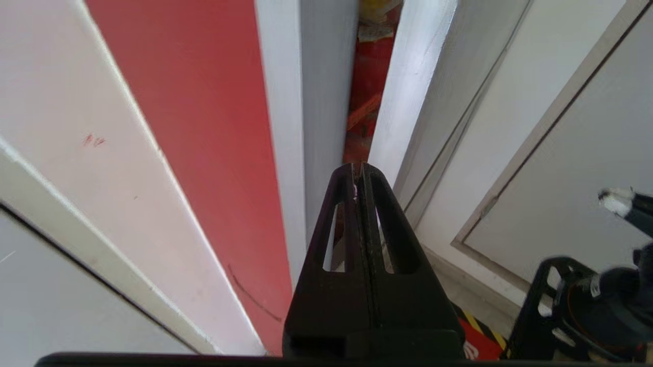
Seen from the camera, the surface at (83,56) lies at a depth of 24 centimeters.
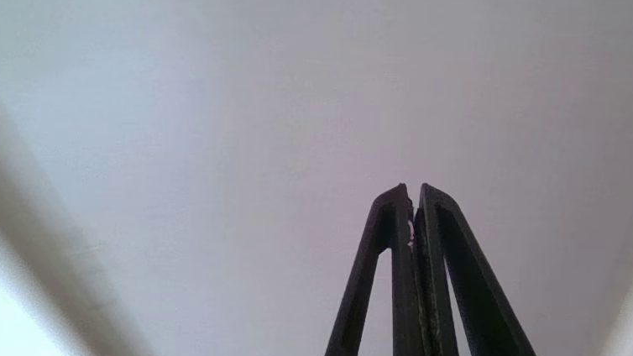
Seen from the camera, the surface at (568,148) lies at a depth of 42 centimeters.
